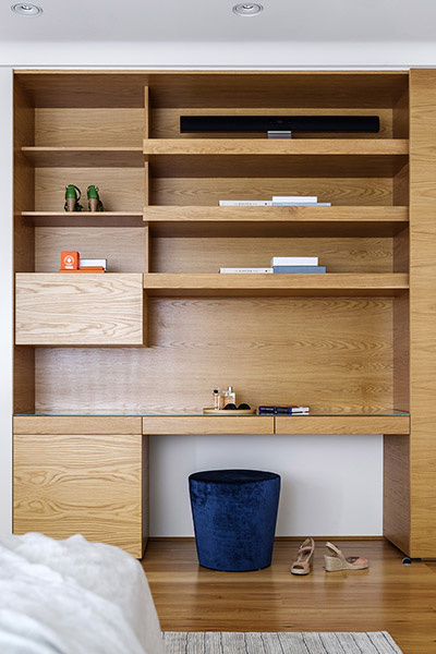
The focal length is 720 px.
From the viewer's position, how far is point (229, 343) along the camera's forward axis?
12.8ft

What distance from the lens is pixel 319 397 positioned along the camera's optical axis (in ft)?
12.7

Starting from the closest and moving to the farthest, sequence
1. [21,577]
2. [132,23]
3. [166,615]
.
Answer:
[21,577] → [166,615] → [132,23]

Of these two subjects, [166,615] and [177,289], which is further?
[177,289]

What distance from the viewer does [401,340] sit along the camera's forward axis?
12.1ft

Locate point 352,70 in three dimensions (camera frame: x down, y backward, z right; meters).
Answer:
(-1.27, -3.57, 0.67)

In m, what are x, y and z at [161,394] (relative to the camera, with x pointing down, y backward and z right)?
(0.36, -3.88, -0.30)

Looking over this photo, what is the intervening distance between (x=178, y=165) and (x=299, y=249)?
796mm

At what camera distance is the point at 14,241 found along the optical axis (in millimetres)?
3543

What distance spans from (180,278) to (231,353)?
1.92ft

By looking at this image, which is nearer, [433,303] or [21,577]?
[21,577]

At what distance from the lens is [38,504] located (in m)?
3.42

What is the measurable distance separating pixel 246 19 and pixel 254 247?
117 centimetres

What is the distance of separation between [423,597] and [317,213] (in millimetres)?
1802

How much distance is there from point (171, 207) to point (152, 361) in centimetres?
86

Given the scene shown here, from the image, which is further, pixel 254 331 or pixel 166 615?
pixel 254 331

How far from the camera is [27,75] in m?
3.54

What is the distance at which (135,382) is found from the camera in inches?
153

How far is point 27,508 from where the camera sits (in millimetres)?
3416

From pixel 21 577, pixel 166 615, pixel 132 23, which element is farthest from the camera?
pixel 132 23

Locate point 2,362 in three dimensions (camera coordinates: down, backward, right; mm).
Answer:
(172, -3488, -1043)

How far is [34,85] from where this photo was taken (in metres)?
3.64

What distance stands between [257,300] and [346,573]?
4.83ft
